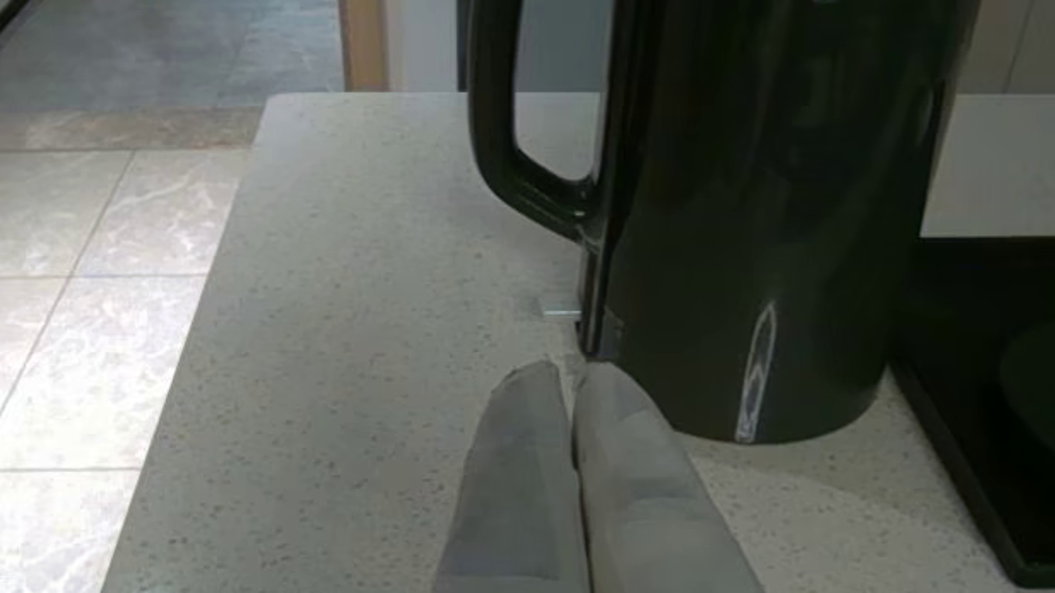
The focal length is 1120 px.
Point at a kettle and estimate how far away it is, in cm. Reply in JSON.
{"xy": [772, 142], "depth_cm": 39.8}
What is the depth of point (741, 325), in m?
0.447
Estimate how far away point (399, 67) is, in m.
2.113
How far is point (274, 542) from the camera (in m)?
0.435
